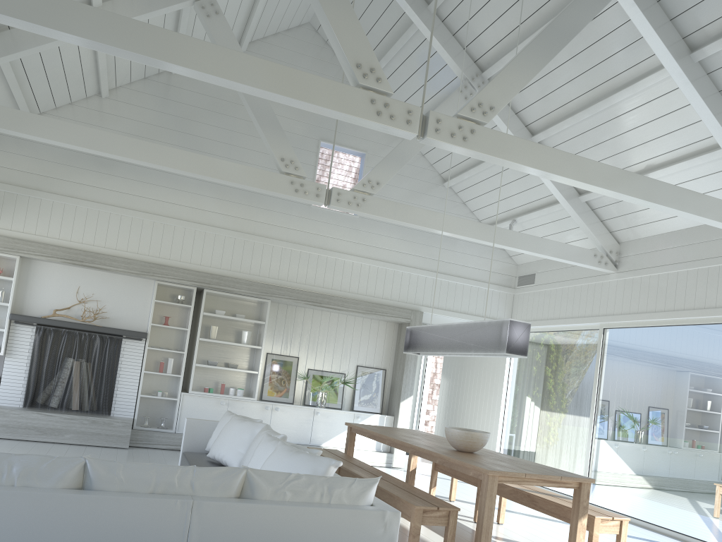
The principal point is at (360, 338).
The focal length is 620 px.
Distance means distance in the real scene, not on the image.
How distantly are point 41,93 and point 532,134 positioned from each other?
5924 mm

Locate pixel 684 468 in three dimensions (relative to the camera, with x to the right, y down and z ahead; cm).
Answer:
(353, 140, 678)

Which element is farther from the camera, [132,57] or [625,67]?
[625,67]

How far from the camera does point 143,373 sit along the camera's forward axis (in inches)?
326

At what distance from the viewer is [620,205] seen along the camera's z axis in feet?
25.1

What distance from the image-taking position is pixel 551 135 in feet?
24.3

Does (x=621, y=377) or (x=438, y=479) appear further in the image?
(x=438, y=479)

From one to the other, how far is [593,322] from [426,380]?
16.9 ft

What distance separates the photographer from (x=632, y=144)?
6797 mm

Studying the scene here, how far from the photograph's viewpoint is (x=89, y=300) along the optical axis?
8.05m

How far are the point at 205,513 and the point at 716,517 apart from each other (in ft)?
18.4

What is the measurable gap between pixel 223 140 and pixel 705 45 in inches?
231

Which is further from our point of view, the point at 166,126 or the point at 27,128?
the point at 166,126

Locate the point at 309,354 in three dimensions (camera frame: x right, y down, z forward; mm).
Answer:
(-772, 232, 9387)

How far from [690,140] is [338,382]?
18.3ft

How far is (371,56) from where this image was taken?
4.44m

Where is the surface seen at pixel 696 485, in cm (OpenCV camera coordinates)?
(357, 156, 661)

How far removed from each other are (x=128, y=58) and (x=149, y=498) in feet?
9.18

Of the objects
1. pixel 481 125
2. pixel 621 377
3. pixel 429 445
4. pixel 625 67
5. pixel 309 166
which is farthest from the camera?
pixel 309 166

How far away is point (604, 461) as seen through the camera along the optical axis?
7892mm

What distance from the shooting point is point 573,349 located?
8817 mm

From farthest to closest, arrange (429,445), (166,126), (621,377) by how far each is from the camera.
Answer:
(166,126), (621,377), (429,445)

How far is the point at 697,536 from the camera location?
651 centimetres
